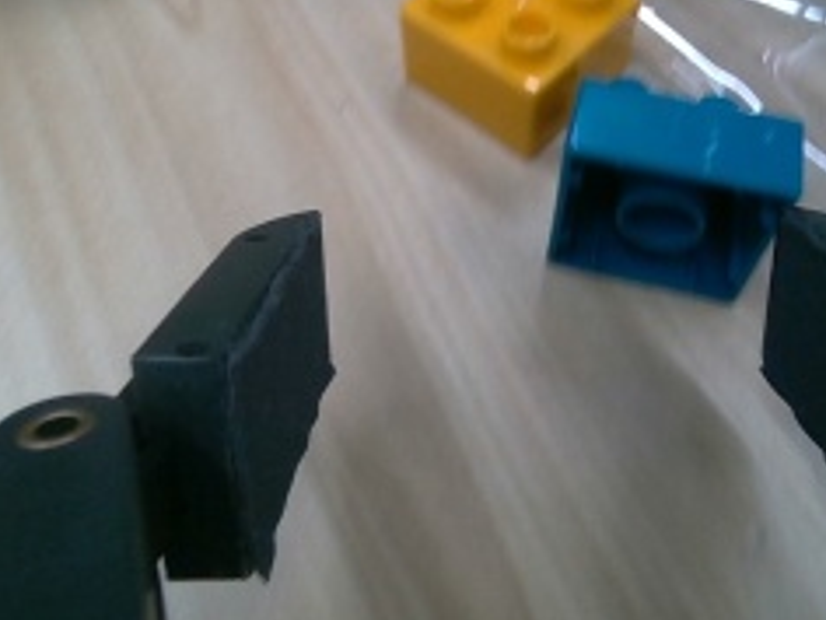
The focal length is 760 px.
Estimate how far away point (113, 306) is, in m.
0.122
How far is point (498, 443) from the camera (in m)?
0.111
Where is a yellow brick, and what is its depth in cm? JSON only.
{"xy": [519, 22], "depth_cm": 12.9}
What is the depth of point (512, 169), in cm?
13.8
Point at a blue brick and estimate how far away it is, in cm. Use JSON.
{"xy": [680, 176], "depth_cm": 10.1}
